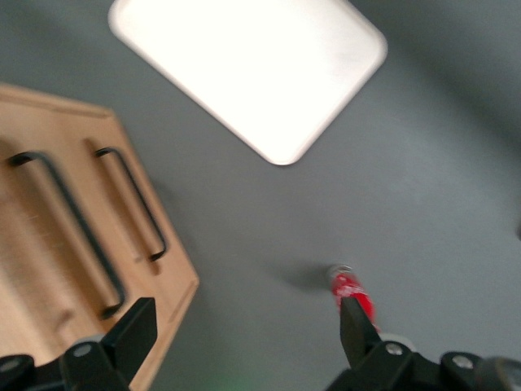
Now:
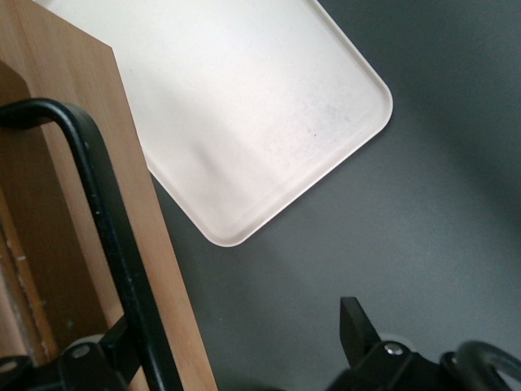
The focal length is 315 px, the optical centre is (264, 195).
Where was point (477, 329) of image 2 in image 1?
[457, 190]
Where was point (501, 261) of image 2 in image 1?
[464, 140]
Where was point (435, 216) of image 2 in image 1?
[418, 118]
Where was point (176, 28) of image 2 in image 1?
[223, 15]
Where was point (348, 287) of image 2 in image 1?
[369, 178]
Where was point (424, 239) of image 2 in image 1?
[414, 135]
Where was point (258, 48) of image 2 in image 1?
[284, 21]
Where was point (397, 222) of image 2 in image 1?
[395, 127]
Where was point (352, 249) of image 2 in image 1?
[368, 151]
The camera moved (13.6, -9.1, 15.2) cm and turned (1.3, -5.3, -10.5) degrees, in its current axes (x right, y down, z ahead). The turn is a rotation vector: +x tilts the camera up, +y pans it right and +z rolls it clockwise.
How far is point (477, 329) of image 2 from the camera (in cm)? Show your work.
Same point in image 1: (457, 190)
Lens distortion: small
Without the rotation = (457, 190) rotated by (-1.3, 5.3, 10.5) degrees = (497, 237)
Disparity in y = 237 − 329 = -92 px
Pixels from centre = 237 − 195 = 42 px
Depth = (focal length × move down − pixels from centre × move ahead) / disparity = (315 × (-9.1) − 42 × 15.2) / (-92) = (-2866.5 − 638.4) / (-92) = -3504.9 / (-92) = 38.1 cm
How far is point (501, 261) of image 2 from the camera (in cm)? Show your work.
Same point in image 1: (464, 140)
Lens distortion: small
Without the rotation = (464, 140) rotated by (-1.3, 5.3, 10.5) degrees = (514, 186)
Disparity in y = 186 − 261 = -75 px
Pixels from centre = 186 − 195 = -9 px
Depth = (focal length × move down − pixels from centre × move ahead) / disparity = (315 × (-9.1) − (-9) × 15.2) / (-75) = (-2866.5 − (-136.8)) / (-75) = -2729.7 / (-75) = 36.4 cm
